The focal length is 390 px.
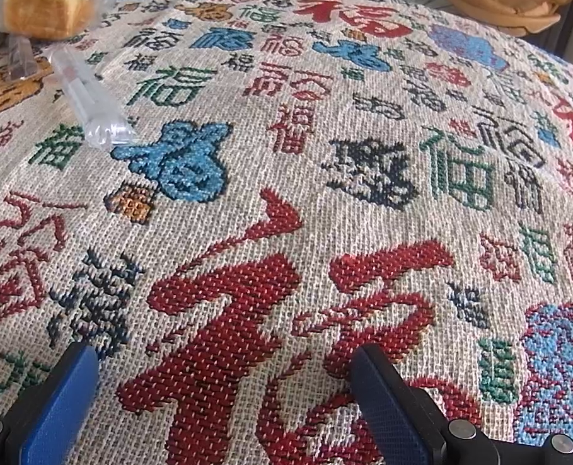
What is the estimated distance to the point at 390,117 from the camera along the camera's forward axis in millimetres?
219

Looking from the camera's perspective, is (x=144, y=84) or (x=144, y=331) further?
(x=144, y=84)

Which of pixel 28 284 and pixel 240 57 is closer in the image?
pixel 28 284

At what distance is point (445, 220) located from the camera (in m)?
0.168

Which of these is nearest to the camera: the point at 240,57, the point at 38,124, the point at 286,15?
the point at 38,124

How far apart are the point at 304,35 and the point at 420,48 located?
109 millimetres

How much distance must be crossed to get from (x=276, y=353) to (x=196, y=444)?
0.038 meters

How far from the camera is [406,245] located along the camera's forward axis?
0.156 metres

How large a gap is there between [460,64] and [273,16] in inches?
6.78

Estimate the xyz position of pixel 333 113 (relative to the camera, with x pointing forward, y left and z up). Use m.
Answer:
(0.206, -0.027, 0.064)

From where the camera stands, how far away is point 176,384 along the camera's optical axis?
0.108m

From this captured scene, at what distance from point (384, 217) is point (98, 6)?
11.03 inches

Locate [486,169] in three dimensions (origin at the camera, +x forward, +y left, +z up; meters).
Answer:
(0.187, -0.108, 0.034)

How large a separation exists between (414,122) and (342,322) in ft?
0.417

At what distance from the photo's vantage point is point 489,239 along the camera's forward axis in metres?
0.164

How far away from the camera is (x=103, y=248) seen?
13.5 cm

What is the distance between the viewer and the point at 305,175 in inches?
6.91

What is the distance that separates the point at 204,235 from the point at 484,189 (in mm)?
141

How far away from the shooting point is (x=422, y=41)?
1.043 ft

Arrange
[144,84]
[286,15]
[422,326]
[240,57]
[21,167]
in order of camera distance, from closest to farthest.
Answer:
[422,326] → [21,167] → [144,84] → [240,57] → [286,15]

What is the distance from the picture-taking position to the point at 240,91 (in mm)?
205

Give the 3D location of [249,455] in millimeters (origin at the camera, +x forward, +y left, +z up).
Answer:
(97, 8, -63)

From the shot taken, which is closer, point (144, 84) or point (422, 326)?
point (422, 326)
